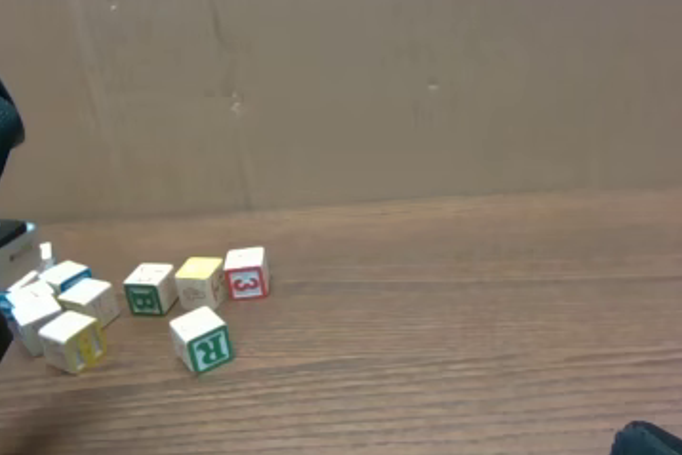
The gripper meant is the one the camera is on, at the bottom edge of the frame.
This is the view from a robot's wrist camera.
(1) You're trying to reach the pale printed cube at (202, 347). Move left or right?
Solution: left
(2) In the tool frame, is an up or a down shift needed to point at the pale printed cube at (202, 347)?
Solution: down
